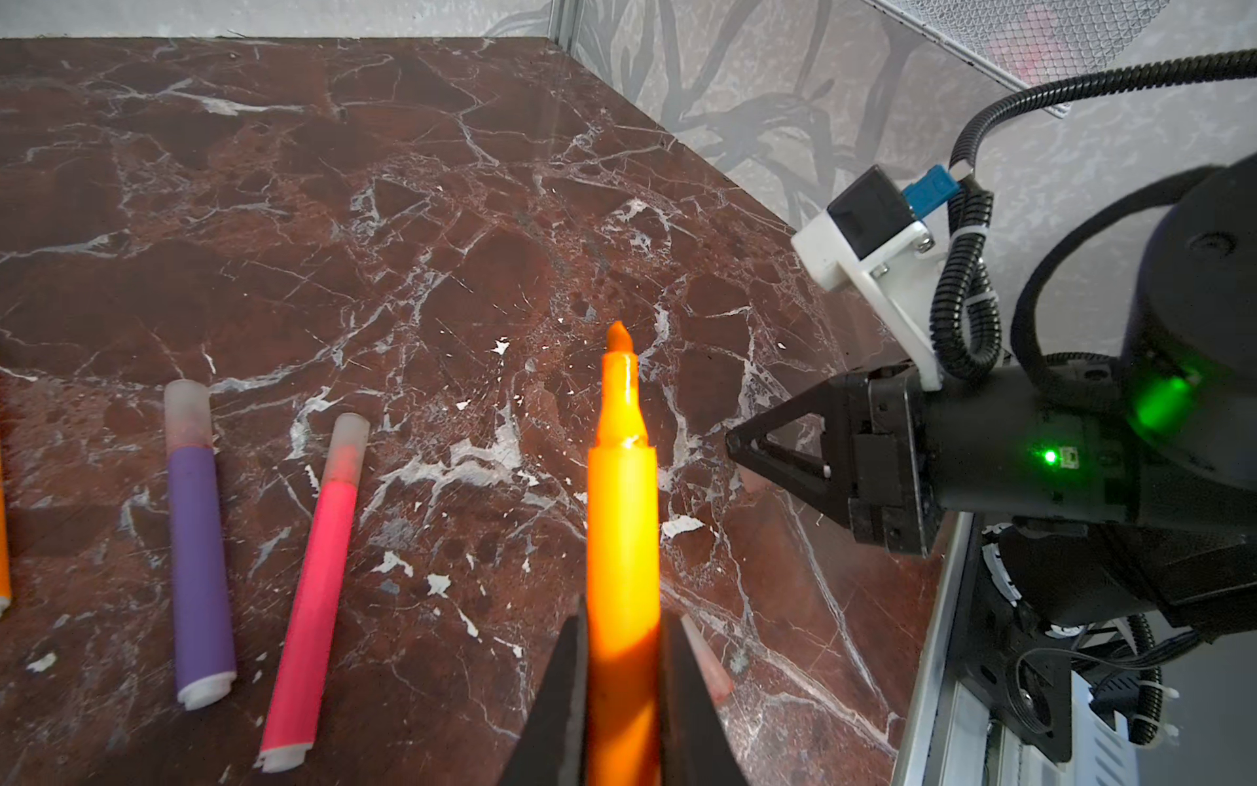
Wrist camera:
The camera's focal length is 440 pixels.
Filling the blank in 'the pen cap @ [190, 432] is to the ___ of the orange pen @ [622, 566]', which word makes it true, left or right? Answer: left
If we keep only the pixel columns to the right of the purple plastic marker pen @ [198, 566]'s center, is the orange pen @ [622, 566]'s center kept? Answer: yes
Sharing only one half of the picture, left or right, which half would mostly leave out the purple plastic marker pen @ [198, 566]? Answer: right
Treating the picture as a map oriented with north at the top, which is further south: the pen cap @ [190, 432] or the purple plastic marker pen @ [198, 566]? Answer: the purple plastic marker pen
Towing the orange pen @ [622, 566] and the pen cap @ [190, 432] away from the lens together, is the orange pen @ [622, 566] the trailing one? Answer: yes
